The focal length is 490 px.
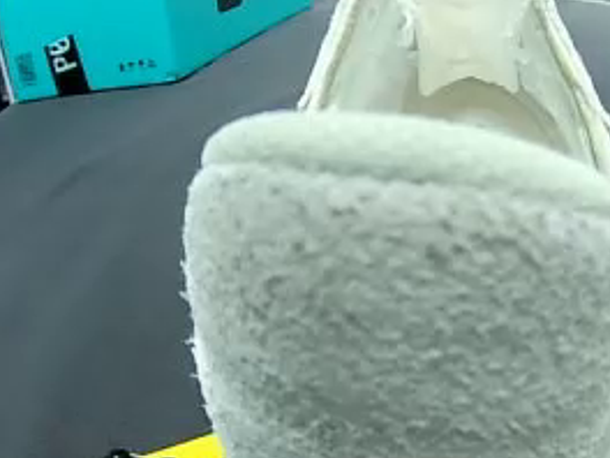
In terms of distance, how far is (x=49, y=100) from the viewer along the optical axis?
523mm

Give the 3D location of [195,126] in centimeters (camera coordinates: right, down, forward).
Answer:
(-8.6, -7.7, 36.2)

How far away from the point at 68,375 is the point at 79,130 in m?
0.292

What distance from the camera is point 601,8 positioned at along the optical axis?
2.313 feet

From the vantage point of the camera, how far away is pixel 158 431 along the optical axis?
5.88 inches

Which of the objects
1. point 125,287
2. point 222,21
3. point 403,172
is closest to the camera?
point 403,172

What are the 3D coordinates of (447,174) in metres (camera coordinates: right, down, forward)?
(0.012, -0.005, 0.041)

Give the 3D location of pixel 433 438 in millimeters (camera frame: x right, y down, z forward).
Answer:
(13, 22, 48)

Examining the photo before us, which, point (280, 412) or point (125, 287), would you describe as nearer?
point (280, 412)

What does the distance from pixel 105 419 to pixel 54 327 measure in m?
0.065

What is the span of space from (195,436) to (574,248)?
13.9 cm

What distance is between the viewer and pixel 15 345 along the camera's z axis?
0.192m

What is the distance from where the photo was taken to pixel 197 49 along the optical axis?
1.601 ft

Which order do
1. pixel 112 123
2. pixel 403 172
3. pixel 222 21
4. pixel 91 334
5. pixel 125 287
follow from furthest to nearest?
pixel 222 21 > pixel 112 123 > pixel 125 287 > pixel 91 334 > pixel 403 172

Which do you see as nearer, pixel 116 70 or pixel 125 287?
pixel 125 287

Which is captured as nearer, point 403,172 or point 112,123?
point 403,172

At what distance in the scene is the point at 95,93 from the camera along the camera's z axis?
19.55 inches

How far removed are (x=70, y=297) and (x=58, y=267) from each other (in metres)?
0.031

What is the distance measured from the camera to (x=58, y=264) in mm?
238

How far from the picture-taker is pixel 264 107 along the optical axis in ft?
1.225

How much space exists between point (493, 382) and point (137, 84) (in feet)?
1.671

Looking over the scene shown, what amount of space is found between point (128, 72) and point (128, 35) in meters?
0.041

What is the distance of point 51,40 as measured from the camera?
0.484 metres
